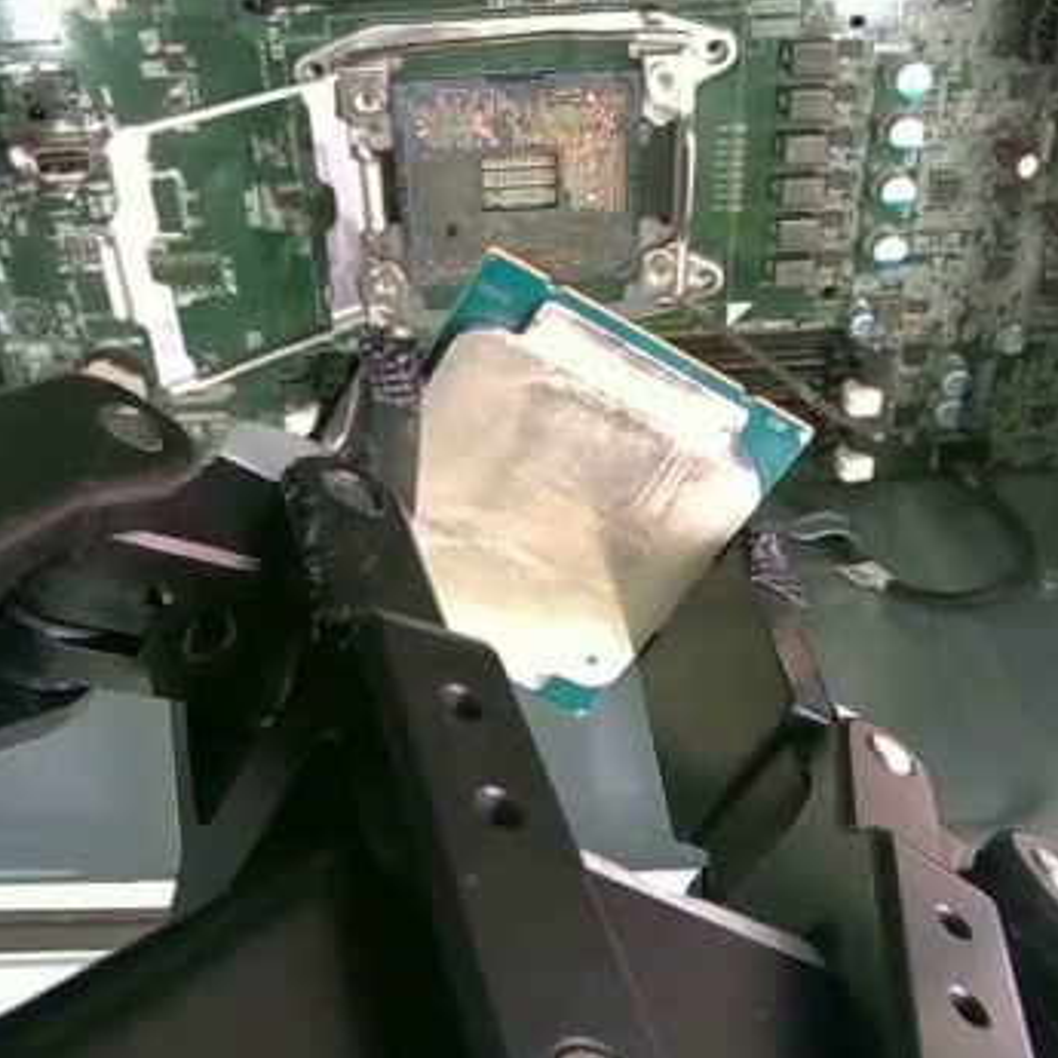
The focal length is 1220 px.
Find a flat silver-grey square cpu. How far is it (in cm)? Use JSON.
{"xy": [593, 492], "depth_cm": 14.5}
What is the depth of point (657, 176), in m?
0.296
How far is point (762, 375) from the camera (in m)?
0.326
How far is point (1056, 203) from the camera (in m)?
0.298
